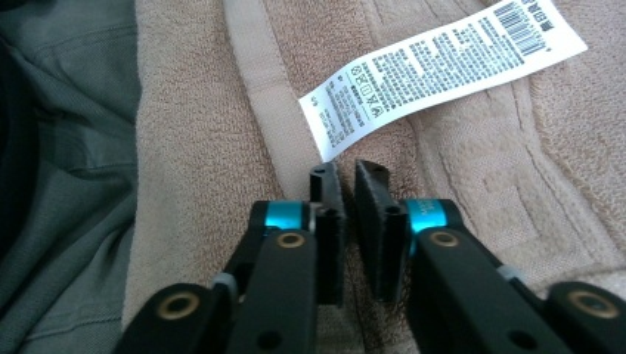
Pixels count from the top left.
- Of the two, the spot at pixel column 414, row 191 and the spot at pixel column 34, row 196, which one is farther back?
- The spot at pixel column 34, row 196
- Which is nearer to the camera, would you say: the spot at pixel column 446, row 59 or the spot at pixel column 397, row 317?
- The spot at pixel column 397, row 317
- From the camera, how far is the spot at pixel column 610, row 37 (cm)?
- 13.8 centimetres
